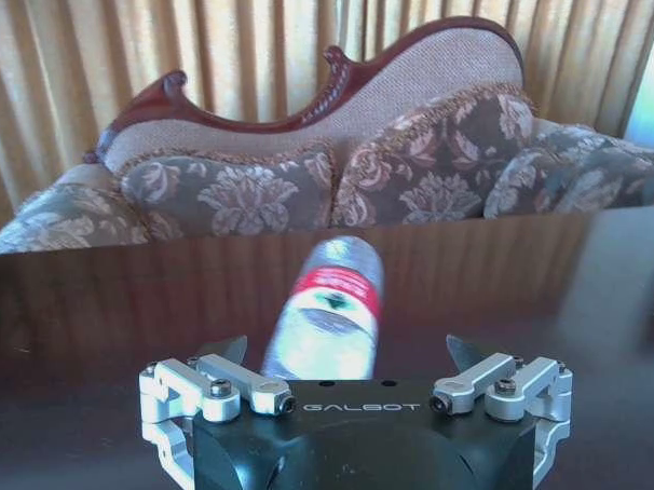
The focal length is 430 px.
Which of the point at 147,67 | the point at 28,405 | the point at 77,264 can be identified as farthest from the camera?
the point at 147,67

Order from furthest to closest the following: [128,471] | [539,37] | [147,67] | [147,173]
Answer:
[539,37] > [147,67] > [147,173] > [128,471]

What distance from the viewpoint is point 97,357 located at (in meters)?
0.30

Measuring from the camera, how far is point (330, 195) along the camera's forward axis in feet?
4.90

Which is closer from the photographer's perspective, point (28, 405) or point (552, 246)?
point (28, 405)

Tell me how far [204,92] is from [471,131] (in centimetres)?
124.5

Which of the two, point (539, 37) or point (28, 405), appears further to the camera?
point (539, 37)

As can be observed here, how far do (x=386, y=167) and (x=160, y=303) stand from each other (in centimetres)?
116.8

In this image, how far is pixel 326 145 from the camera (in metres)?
1.50

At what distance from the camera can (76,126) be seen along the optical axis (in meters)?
1.97

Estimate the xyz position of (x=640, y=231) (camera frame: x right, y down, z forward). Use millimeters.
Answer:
(378, -16, 509)

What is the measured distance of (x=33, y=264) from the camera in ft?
1.38

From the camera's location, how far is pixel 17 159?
1937 mm

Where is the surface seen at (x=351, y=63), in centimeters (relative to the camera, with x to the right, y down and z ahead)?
(9.2, -68.5, 159.9)

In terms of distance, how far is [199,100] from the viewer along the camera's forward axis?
2.00m

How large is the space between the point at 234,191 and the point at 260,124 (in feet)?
1.21

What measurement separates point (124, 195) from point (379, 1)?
1511 mm

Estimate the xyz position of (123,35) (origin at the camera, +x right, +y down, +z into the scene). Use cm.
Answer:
(-88.8, -91.7, 184.5)

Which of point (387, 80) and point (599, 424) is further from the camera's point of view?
point (387, 80)

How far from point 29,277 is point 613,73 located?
2944mm

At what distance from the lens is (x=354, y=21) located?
199.7 cm

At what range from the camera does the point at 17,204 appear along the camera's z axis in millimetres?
2015

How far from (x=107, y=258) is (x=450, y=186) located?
4.122 feet
